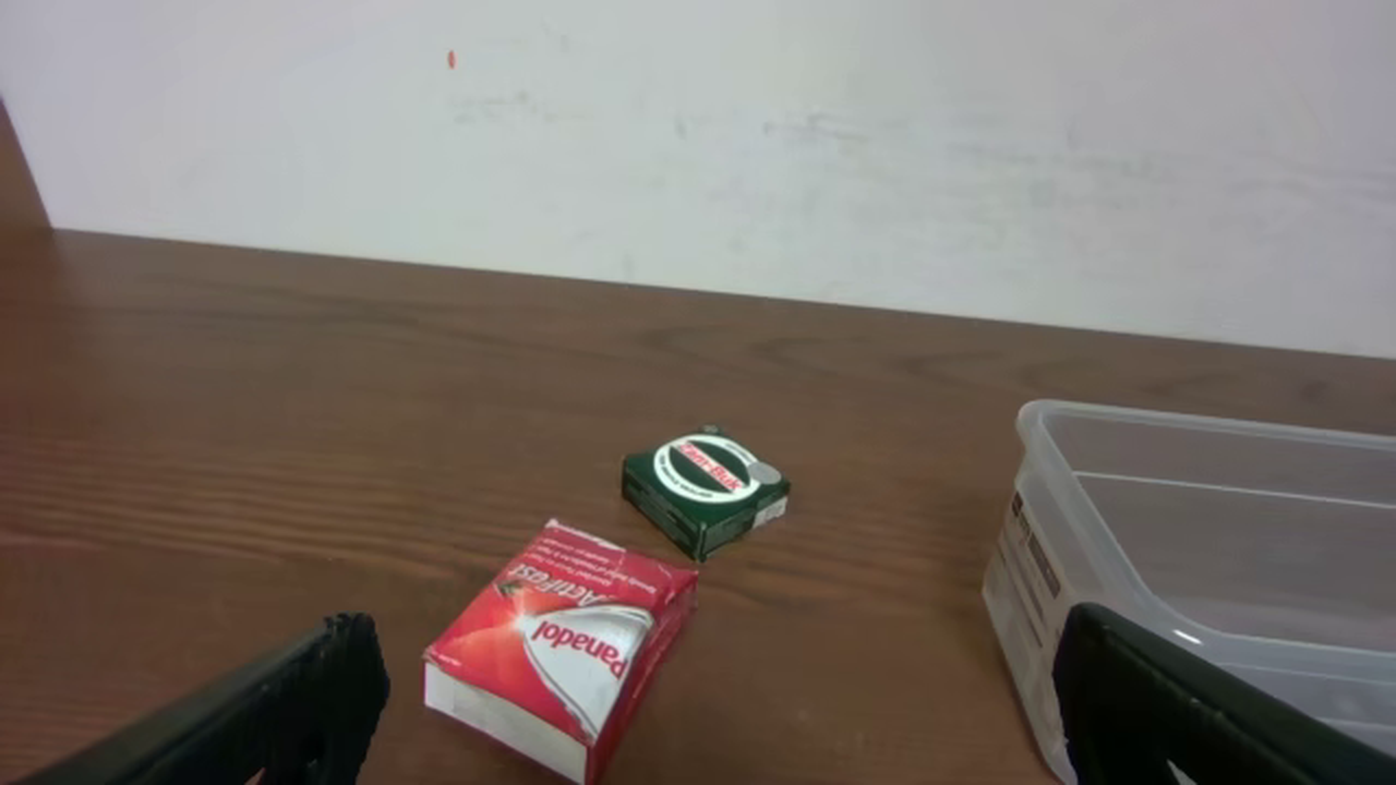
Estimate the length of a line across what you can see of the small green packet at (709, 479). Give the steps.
Real size: about 6.2 cm
Endpoints: (663, 531), (741, 445)
Apparent size = sqrt((741 - 663)^2 + (531 - 445)^2) = 116 px
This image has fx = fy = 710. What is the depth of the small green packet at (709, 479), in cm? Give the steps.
Distance = focal length * real size / apparent size = 710 * 6.2 / 116 = 37.9 cm
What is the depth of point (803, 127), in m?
0.547
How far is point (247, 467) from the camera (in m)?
0.371
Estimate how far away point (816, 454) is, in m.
0.429
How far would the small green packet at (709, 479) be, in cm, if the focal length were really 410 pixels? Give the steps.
Distance = focal length * real size / apparent size = 410 * 6.2 / 116 = 21.9 cm
